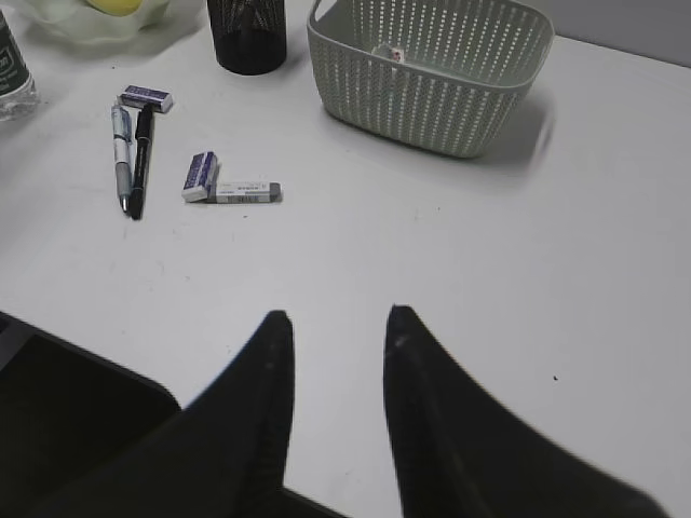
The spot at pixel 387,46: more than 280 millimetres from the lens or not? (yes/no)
yes
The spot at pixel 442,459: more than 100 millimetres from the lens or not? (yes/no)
no
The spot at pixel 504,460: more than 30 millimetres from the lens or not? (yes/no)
yes
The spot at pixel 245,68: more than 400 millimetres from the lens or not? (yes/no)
yes
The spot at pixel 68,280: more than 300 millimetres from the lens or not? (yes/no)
yes
